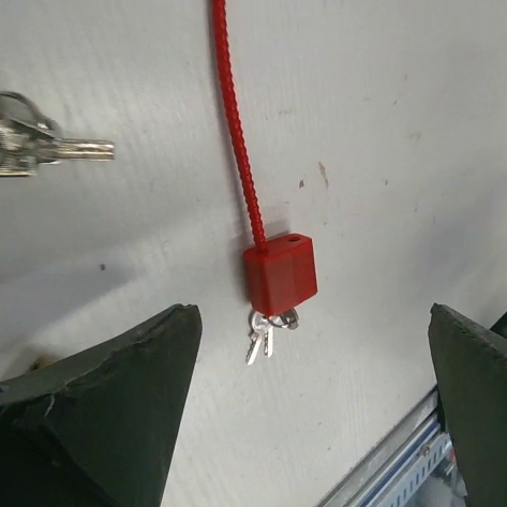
[request] In the direction the gripper is pointing, how far off is the rigid red lock at [280, 272]?
[reply] 1.6 inches
[request] Lateral shift needed to align the end effector with the rigid red lock at [280, 272]?
[reply] left: 0.6 inches
